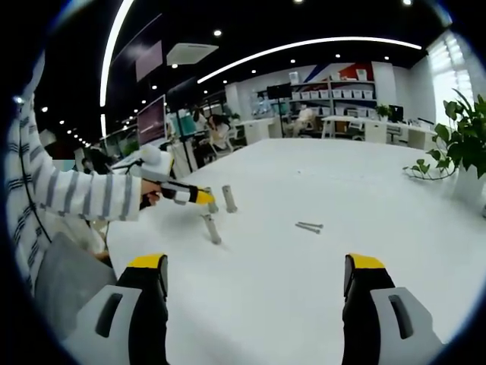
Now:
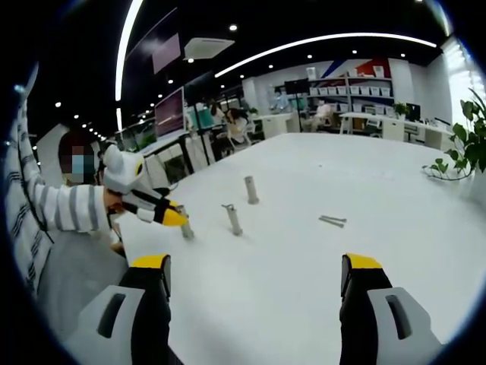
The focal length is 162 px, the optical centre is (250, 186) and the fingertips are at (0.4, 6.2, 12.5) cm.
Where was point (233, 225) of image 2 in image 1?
[211, 234]
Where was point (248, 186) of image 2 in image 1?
[226, 195]
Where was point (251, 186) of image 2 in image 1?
[229, 195]
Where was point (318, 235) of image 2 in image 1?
[295, 242]
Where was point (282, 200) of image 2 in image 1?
[260, 208]
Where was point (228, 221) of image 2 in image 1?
[206, 231]
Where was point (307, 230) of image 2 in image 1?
[284, 237]
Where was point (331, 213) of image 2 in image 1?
[308, 219]
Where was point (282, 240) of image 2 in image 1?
[259, 248]
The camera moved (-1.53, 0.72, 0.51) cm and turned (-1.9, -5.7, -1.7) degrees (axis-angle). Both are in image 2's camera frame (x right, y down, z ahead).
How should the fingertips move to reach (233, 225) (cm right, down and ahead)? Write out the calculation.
Match in image 1: (211, 234)
Lens distortion: small
With the camera's turn undone = (211, 234) rotated by (1.9, 5.7, 1.7) degrees = (227, 226)
Parallax in x = 227 - 233 = -6 px, too small to triangulate
Estimated depth: about 28.6 cm
Right of the camera: about -3.2 cm
Down from the camera: about 7.1 cm
Offset = (right, down, depth) - fingertips = (-3.2, 7.1, 28.6) - (0.4, 6.2, 12.5) = (-3.6, 0.9, 16.1) cm
Between the fingers? no
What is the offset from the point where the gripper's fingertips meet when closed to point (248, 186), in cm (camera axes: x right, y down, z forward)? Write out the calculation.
Match in image 1: (226, 195)
Lens distortion: small
With the camera's turn undone = (226, 195) rotated by (1.9, 5.7, 1.7) degrees = (242, 189)
Parallax in x = 242 - 248 = -6 px, too small to triangulate
Estimated depth: about 36.5 cm
Right of the camera = (x - centre x) * depth / focal length = (248 - 250) * 36.5 / 162 = -0.5 cm
Down from the camera = (y - centre y) * depth / focal length = (186 - 186) * 36.5 / 162 = 0.0 cm
Offset = (right, down, depth) - fingertips = (-0.5, 0.0, 36.5) - (0.4, 6.2, 12.5) = (-0.9, -6.2, 24.0) cm
Between the fingers? no
